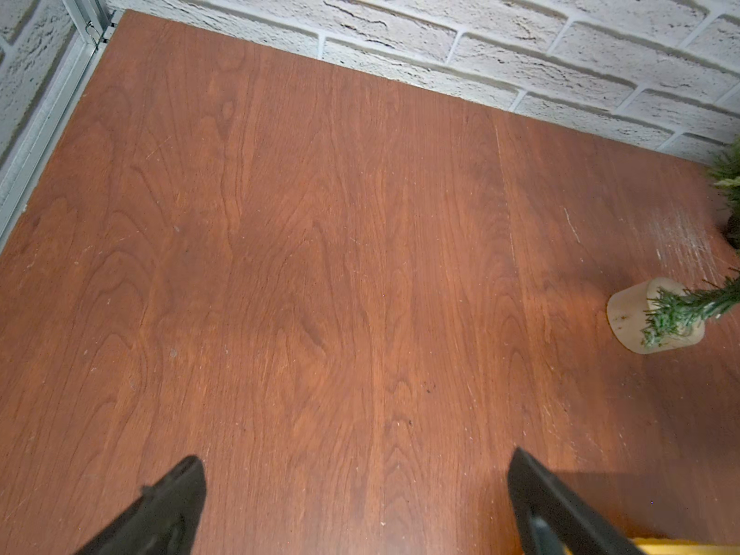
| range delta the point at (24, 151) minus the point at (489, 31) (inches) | -4.5 |
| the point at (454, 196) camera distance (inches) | 15.9 |
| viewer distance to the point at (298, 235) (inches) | 13.0 |
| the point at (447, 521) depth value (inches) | 10.5 |
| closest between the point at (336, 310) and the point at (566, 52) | point at (336, 310) |
